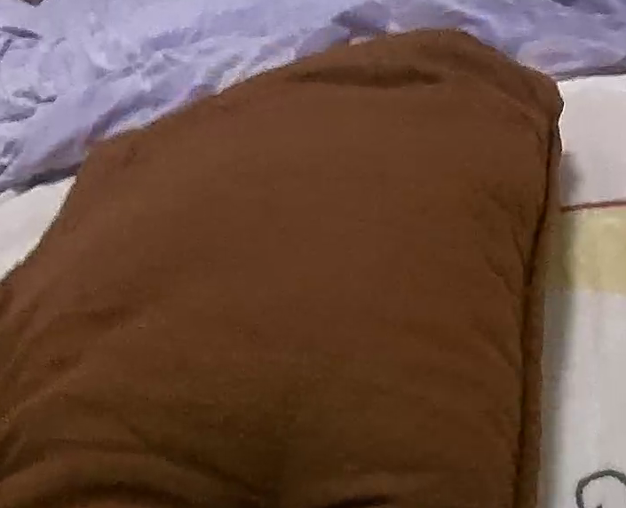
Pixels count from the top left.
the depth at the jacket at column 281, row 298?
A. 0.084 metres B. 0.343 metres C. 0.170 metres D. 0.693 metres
C
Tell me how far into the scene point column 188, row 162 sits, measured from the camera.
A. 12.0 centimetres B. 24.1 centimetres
B
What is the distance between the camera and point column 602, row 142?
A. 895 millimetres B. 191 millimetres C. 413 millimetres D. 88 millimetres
C
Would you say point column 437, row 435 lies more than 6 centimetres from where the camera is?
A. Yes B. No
A
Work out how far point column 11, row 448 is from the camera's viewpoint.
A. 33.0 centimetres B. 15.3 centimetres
B
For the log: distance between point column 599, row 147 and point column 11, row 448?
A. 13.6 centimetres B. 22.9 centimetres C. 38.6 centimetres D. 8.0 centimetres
C
